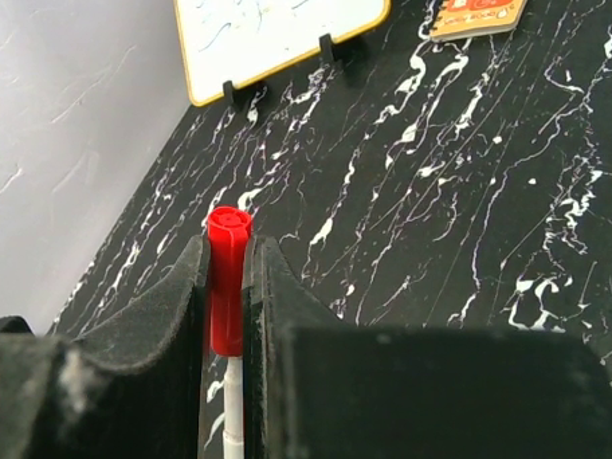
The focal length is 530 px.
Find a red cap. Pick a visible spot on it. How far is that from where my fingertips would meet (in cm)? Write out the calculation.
Where the fingertips would meet: at (233, 247), depth ≈ 14.9 cm
Red cap: at (230, 226), depth ≈ 14.1 cm
Forward = object depth - fingertip depth = 14.1 - 14.9 = -0.8 cm
Right of the fingertips ≈ -0.1 cm
Down from the fingertips ≈ -0.6 cm
Straight-line distance = sqrt(forward^2 + right^2 + down^2) = sqrt((-0.8)^2 + (-0.1)^2 + (-0.6)^2) = 1.0 cm
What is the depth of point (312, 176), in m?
0.502
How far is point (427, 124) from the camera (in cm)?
43.6
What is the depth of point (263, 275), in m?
0.108
